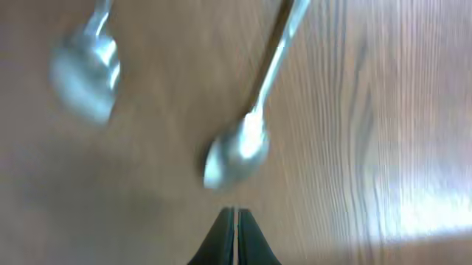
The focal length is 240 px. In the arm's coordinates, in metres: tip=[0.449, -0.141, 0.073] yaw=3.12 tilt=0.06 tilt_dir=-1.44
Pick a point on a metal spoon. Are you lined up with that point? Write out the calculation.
Metal spoon: pixel (236, 150)
Where the gripper would land: (235, 140)
Gap right in the picture ≈ 0.000 m
Gap up in the picture ≈ -0.008 m
Picture right, in the arm's axes = (cos(yaw), sin(yaw)) = (cos(3.12), sin(3.12)) = (-1.000, 0.022)
Picture up, in the arm's axes = (-sin(yaw), cos(yaw)) = (-0.022, -1.000)
Move = gap right * picture right + gap up * picture up = 0.000 * (-1.000, 0.022) + (-0.008) * (-0.022, -1.000) = (0.000, 0.008) m
New position = tip + move = (0.449, -0.141) + (0.000, 0.008) = (0.449, -0.133) m
Length of the move = sqrt(0.000^2 + 0.008^2) = 0.008 m
Lined up (within 0.02 m)? 0.008 < 0.02, so yes
